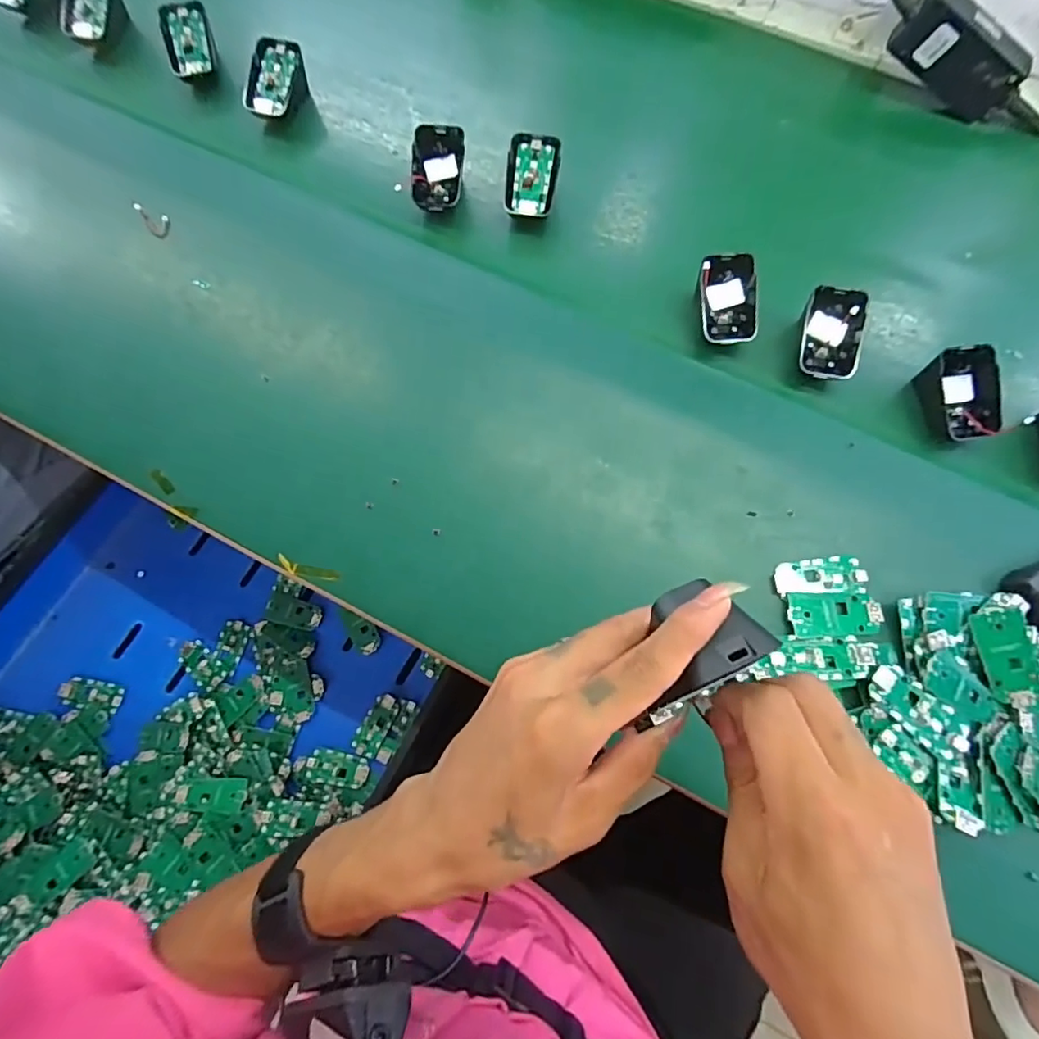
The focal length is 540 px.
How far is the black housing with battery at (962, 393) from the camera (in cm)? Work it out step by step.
Opposite edges: (957, 347), (957, 443)
Actual size ≈ 7.4 cm
Apparent size = 443 − 347 = 96 px
Depth = focal length × actual size / apparent size = 540 × 7.4 / 96 = 41.6 cm
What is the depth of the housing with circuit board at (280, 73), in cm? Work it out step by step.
Opposite edges: (275, 38), (275, 120)
Actual size ≈ 7.8 cm
Apparent size = 120 − 38 = 82 px
Depth = focal length × actual size / apparent size = 540 × 7.8 / 82 = 51.4 cm
